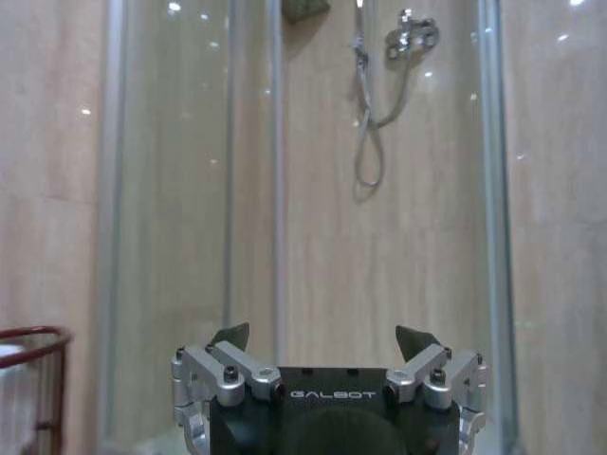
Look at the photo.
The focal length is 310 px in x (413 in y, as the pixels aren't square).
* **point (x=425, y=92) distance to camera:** 1.24 meters
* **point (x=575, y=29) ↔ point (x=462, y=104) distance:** 0.37 meters
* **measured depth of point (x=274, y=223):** 1.30 meters
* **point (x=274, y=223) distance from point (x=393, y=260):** 0.50 meters
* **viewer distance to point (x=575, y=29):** 1.04 meters
